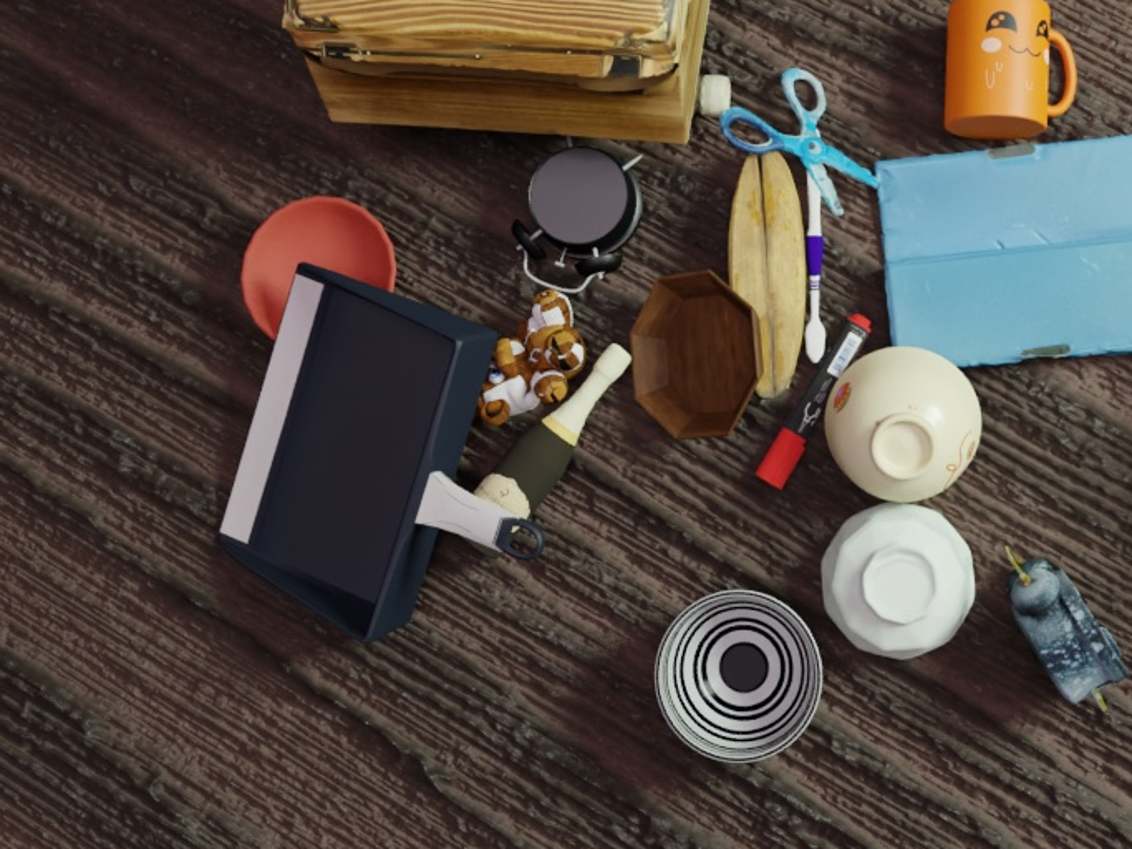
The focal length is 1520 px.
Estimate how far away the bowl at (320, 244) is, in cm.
119.4
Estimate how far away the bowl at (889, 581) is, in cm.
112.1
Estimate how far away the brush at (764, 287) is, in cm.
117.0
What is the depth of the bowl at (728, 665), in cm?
111.4
